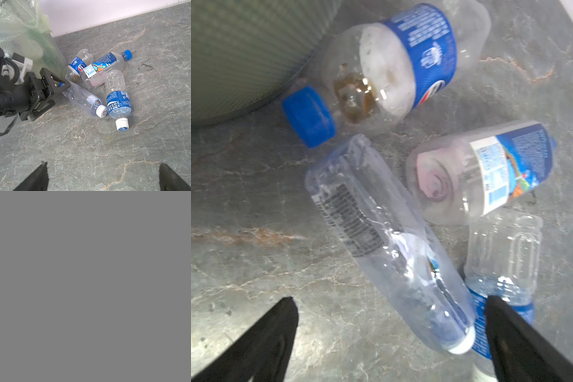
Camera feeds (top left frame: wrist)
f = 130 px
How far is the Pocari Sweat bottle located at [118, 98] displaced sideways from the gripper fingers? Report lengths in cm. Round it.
right 4
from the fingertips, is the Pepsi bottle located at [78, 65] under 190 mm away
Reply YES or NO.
NO
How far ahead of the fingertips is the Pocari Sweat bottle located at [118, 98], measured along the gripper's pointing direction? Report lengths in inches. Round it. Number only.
9
